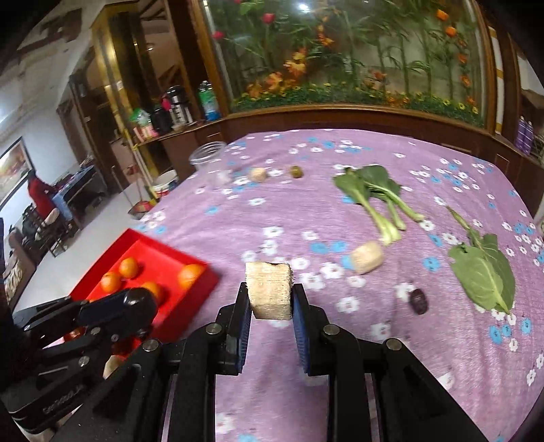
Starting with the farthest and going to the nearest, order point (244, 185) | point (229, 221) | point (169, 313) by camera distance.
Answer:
point (244, 185)
point (229, 221)
point (169, 313)

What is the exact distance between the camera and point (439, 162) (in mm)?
348

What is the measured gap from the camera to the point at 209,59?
1.001 metres

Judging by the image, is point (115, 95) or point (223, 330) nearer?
point (223, 330)

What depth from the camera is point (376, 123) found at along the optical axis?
3.080 ft

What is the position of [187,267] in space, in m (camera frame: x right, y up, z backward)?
(-0.094, -0.038, -0.228)

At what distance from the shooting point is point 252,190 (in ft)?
1.267

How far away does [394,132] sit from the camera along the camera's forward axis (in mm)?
920

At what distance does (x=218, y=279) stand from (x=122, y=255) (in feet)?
0.763

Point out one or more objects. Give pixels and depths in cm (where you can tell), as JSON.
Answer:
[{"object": "small green fruit", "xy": [296, 171], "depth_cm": 38.2}, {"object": "dark date", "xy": [419, 301], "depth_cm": 15.7}, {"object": "tray", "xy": [190, 292], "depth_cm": 20.7}, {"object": "pale beige cut chunk", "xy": [269, 291], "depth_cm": 10.5}, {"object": "clear jar", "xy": [206, 155]}, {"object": "single leaf", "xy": [483, 272]}]

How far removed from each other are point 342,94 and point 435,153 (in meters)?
0.859

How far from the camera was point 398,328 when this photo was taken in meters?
0.157

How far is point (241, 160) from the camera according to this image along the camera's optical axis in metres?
0.499

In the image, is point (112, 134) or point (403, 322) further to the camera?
point (112, 134)

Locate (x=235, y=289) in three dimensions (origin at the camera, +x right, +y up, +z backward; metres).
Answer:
(-0.039, -0.064, -0.234)

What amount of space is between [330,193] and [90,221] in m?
3.689

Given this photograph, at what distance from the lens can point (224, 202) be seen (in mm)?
374

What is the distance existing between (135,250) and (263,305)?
33.3cm
